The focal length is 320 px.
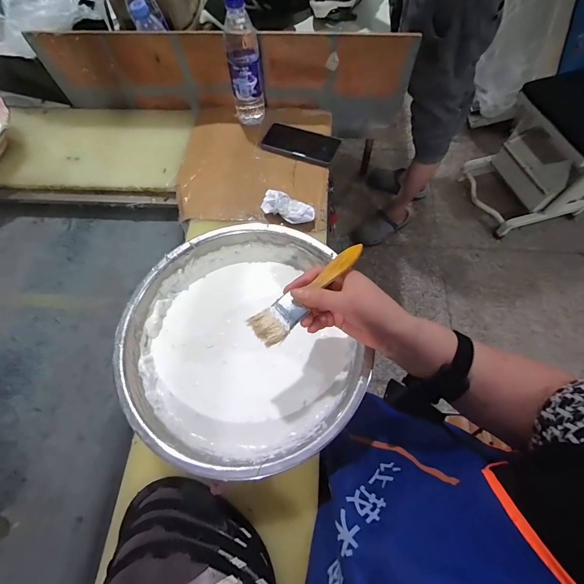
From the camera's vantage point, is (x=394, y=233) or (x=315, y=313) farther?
(x=394, y=233)

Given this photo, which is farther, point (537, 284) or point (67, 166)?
point (537, 284)

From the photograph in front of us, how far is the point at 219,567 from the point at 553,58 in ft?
7.387

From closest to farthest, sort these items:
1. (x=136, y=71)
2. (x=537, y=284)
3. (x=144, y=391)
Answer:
(x=144, y=391)
(x=136, y=71)
(x=537, y=284)

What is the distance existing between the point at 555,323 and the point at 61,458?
1.653 meters

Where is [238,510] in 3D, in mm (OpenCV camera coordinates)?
(-70, 284, 415)

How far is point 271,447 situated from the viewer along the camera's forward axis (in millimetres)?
400

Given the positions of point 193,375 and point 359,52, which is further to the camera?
point 359,52

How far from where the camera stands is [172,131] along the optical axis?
73.9cm

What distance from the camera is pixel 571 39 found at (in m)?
1.464

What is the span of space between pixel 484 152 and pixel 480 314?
118.8 centimetres

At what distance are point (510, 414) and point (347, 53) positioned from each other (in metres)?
0.692

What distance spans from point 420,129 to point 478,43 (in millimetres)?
271

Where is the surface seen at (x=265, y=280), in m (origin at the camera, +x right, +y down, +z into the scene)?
(-0.043, -0.019, 0.514)

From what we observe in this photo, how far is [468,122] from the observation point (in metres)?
1.851

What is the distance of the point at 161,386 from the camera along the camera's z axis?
44.6 cm

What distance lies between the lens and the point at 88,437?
0.522 m

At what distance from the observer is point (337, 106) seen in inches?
28.85

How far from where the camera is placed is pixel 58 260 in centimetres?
67.4

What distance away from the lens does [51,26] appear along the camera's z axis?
0.655m

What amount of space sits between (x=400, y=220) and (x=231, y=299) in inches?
47.87

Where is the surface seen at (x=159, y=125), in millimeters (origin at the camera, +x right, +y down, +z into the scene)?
(-311, -391, 748)

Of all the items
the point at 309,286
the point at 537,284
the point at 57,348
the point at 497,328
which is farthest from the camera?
the point at 537,284
